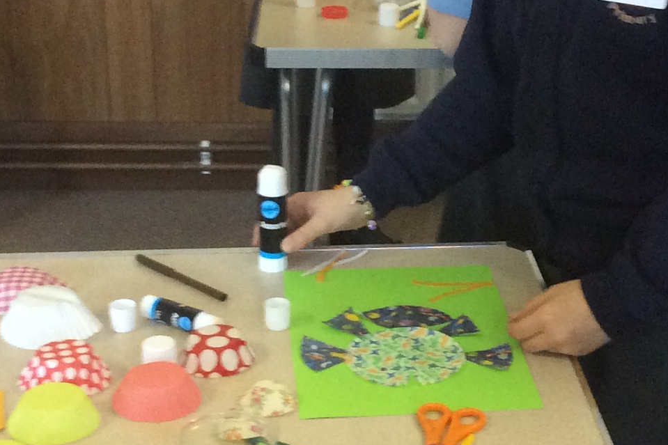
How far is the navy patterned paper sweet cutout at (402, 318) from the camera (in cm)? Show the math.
Edges: (325, 320), (471, 320)
True size ≈ 13.6 cm
Size in the image = 471 − 325 = 146 px
Focal length ≈ 1350 px
Depth = focal length × true size ÷ size in the image = 1350 × 13.6 ÷ 146 = 125.8 cm
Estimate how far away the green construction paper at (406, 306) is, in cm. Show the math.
Edges: (292, 362), (523, 352)
True size ≈ 20.8 cm
Size in the image = √((523 − 292)² + (362 − 352)²) = 231 px
Depth = focal length × true size ÷ size in the image = 1350 × 20.8 ÷ 231 = 121.6 cm
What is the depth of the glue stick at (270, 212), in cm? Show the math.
Edges: (272, 164), (272, 272)
True size ≈ 10.6 cm
Size in the image = 272 − 164 = 108 px
Depth = focal length × true size ÷ size in the image = 1350 × 10.6 ÷ 108 = 132.5 cm
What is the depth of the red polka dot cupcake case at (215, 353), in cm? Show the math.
Edges: (184, 353), (253, 353)
True size ≈ 5.9 cm
Size in the image = 253 − 184 = 69 px
Depth = focal length × true size ÷ size in the image = 1350 × 5.9 ÷ 69 = 115.4 cm
